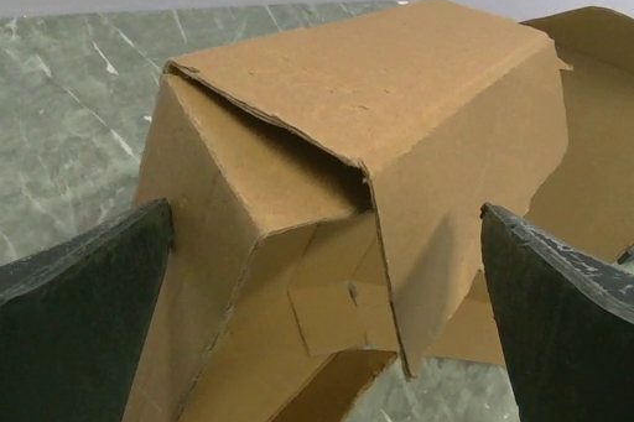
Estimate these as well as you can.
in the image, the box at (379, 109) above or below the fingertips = above
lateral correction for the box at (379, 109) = right
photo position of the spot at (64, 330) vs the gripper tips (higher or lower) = lower
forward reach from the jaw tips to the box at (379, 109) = 3 cm
